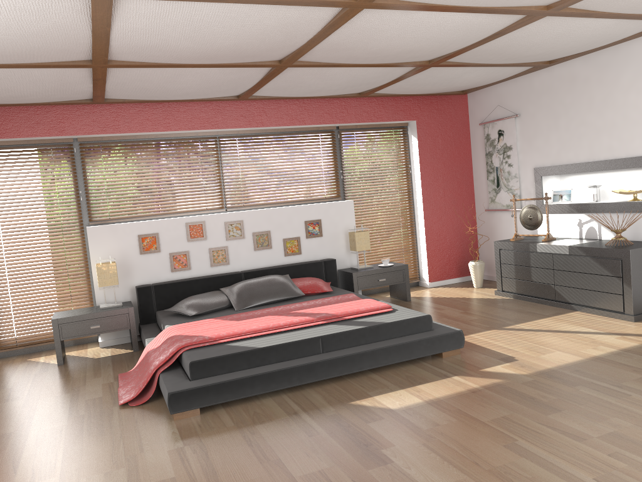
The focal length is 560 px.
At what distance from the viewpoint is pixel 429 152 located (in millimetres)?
6985

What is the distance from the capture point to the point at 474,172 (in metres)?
7.23

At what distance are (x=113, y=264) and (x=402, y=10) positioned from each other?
3487 mm

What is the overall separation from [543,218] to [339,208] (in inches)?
90.1

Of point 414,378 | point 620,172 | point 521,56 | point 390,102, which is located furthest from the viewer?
point 390,102

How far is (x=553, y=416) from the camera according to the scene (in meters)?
2.98

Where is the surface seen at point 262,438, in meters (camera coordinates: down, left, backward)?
(1.08, 0.32, -3.06)

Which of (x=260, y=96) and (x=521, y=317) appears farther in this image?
(x=260, y=96)

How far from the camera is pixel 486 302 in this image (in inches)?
232

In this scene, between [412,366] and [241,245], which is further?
[241,245]

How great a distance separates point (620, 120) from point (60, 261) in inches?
220

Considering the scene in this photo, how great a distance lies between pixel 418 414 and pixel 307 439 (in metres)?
0.66

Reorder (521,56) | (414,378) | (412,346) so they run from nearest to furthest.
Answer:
(414,378)
(412,346)
(521,56)

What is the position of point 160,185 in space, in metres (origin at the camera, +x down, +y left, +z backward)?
(-0.60, 1.74, -6.00)

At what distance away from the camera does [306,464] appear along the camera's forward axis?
2715 mm

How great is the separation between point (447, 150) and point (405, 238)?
124 cm

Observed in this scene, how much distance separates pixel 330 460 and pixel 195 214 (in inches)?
155

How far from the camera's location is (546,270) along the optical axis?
5496 millimetres

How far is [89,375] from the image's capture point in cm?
458

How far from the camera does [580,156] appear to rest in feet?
18.5

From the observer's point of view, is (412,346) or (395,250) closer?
(412,346)

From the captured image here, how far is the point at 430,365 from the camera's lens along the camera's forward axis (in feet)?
13.2

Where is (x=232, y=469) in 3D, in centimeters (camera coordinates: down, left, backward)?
(112, 44, -274)
